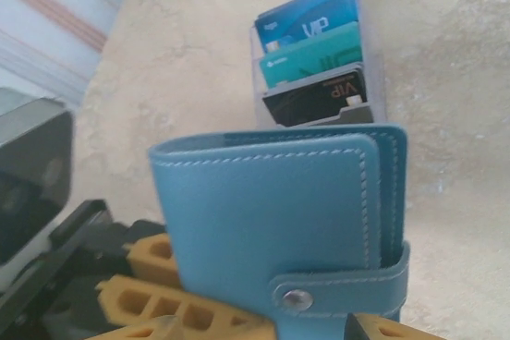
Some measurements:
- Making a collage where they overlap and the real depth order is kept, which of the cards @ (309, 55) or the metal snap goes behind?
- the cards
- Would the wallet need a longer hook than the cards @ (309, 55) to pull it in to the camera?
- no
